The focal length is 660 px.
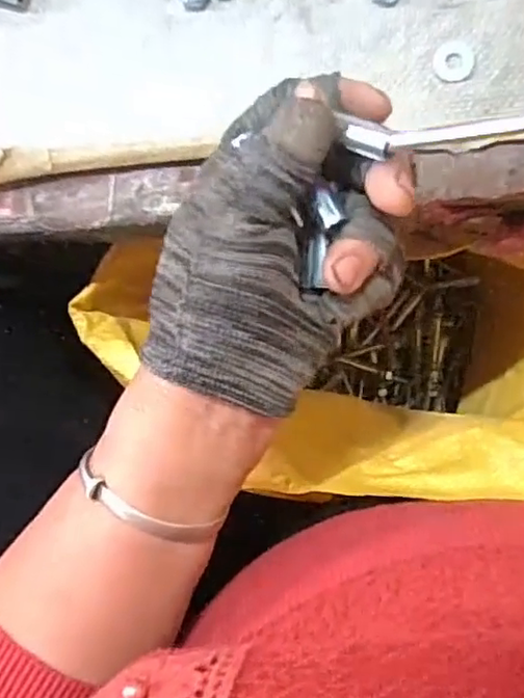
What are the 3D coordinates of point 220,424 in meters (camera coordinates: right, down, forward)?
(-0.016, 0.030, 0.262)

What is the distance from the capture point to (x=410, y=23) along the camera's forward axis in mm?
308

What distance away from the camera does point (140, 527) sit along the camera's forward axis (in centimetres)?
26.4

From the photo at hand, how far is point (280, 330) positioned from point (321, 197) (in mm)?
53

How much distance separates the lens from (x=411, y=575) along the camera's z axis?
274 mm

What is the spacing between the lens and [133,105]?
31.8cm

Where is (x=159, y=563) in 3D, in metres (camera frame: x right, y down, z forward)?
(-0.041, 0.087, 0.272)

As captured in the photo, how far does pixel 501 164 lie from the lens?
12.04 inches

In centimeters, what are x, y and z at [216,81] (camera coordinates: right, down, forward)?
(-2.1, -12.9, 31.9)

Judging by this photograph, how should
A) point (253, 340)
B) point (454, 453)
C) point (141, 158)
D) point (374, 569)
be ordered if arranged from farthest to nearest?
point (454, 453)
point (141, 158)
point (374, 569)
point (253, 340)

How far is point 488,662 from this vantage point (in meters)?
0.21

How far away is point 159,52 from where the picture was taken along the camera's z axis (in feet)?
1.05

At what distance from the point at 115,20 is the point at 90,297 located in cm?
14.4

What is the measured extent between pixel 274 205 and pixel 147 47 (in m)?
0.14

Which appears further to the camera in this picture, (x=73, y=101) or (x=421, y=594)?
(x=73, y=101)

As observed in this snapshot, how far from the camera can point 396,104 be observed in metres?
0.31

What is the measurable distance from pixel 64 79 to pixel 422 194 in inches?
7.08

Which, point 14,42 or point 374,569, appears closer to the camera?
point 374,569

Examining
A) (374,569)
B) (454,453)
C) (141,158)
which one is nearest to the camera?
(374,569)

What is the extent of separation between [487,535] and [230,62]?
0.819 feet

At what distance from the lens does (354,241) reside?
245 millimetres

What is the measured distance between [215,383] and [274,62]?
0.547ft
